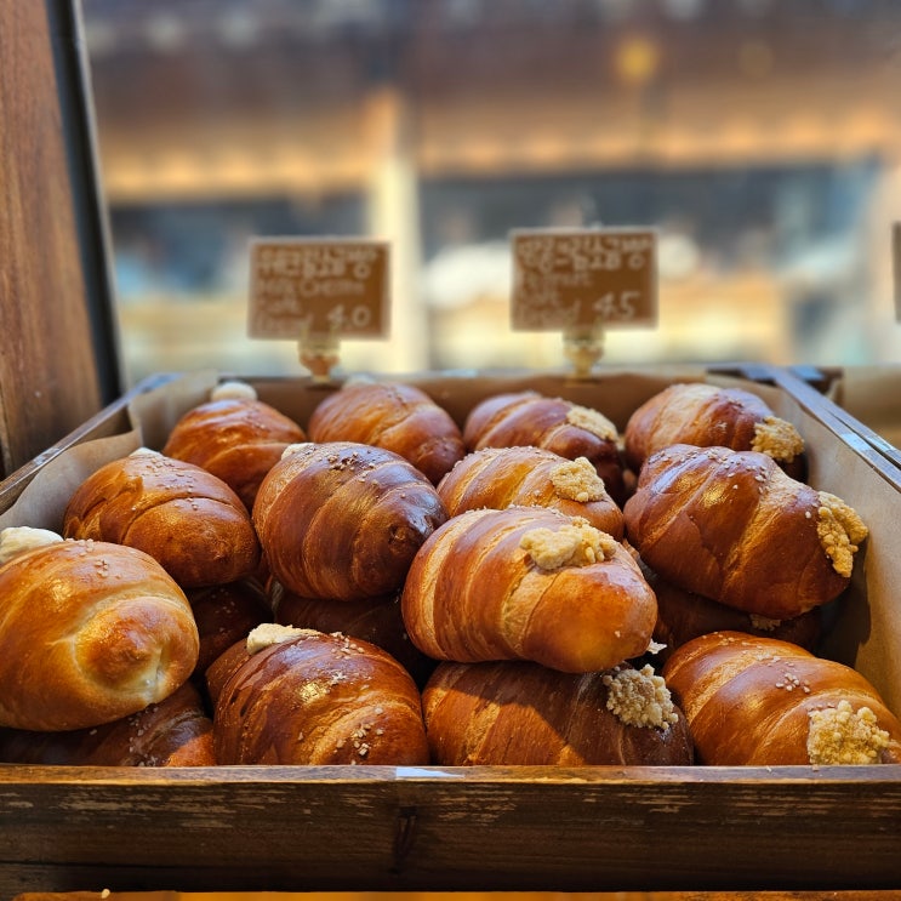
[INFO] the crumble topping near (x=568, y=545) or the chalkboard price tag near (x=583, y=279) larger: The chalkboard price tag
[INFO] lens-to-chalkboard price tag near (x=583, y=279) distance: 86 cm
